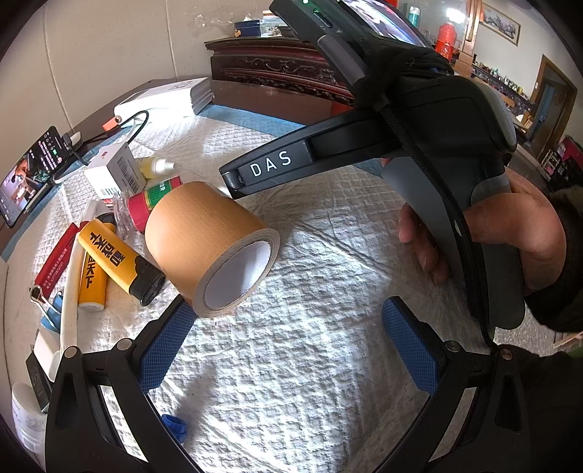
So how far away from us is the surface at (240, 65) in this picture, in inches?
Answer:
Approximately 21.1 inches
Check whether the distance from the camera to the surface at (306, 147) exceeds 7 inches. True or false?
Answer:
False
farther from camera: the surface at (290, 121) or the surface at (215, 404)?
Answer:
The surface at (290, 121)
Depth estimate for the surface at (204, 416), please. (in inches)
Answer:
Approximately 2.9 inches
